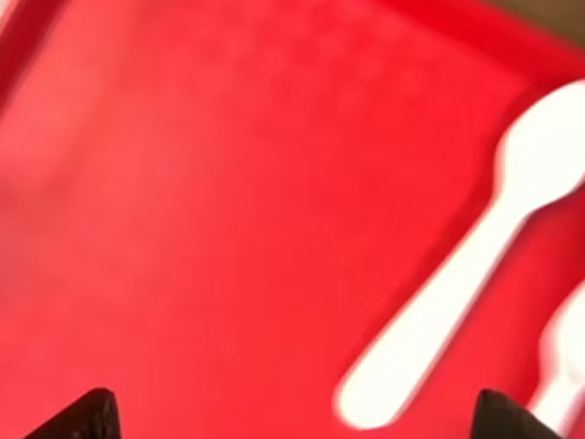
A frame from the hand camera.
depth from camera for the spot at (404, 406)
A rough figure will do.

237 millimeters.

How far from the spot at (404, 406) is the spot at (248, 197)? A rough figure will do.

103 millimeters.

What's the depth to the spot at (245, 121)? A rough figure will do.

248 millimeters.

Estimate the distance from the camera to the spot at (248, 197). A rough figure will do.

246 millimeters.

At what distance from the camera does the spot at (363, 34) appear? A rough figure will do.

251 millimeters.

